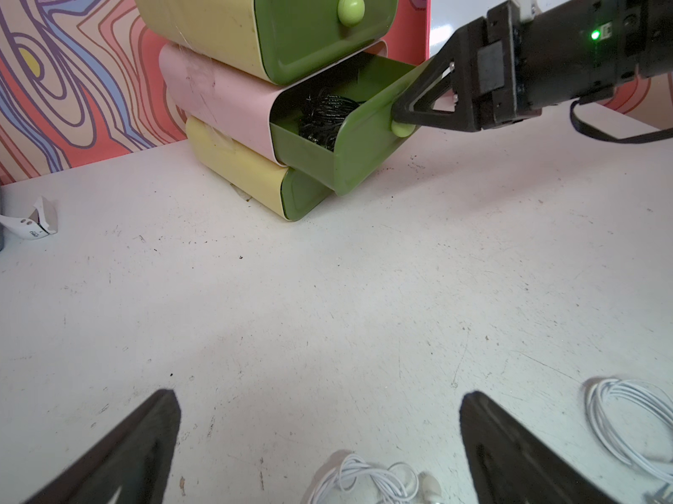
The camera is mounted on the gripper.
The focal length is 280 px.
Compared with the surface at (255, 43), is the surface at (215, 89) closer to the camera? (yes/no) No
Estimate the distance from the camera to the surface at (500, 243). 33.2 cm
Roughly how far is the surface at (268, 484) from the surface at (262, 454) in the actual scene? 1.7 cm
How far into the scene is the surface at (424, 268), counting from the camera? 31.1 cm
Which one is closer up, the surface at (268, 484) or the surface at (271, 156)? The surface at (268, 484)
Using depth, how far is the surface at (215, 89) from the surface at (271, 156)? 8.3 cm
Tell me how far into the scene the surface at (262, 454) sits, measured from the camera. 20.8 cm
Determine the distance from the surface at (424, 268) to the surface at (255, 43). 24.8 cm
